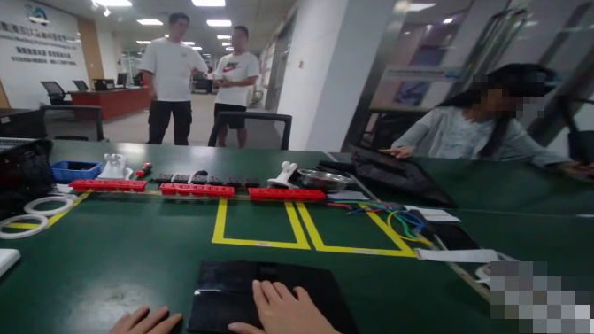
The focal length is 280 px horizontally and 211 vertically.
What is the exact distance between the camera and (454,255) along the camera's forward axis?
2.021 feet

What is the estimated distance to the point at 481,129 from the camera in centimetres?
169.5

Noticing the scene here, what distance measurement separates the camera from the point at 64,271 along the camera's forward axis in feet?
1.148

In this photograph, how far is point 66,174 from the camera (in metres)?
0.690

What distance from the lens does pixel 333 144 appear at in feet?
10.093

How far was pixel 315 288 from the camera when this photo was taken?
42.6 cm

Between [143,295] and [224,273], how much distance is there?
13.2cm

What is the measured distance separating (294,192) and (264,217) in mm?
140

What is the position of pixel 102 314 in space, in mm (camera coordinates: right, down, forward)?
(-247, 259, 288)

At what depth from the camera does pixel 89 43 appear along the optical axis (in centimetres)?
695.6

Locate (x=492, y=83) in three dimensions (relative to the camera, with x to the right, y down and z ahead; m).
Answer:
(0.637, -0.367, 1.332)

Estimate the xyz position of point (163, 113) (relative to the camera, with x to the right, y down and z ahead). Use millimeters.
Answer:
(-1395, -789, 2945)

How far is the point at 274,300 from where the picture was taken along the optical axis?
0.353m

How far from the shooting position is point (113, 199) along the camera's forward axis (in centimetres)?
62.9
